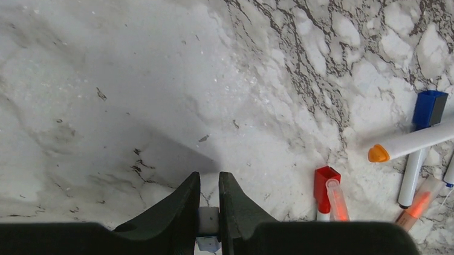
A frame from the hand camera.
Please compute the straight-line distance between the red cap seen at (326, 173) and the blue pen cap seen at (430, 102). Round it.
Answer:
approximately 9 cm
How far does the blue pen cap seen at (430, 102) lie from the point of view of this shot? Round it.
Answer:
approximately 18 cm
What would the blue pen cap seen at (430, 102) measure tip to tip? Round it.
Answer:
approximately 3 cm
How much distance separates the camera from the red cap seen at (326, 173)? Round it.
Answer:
approximately 18 cm
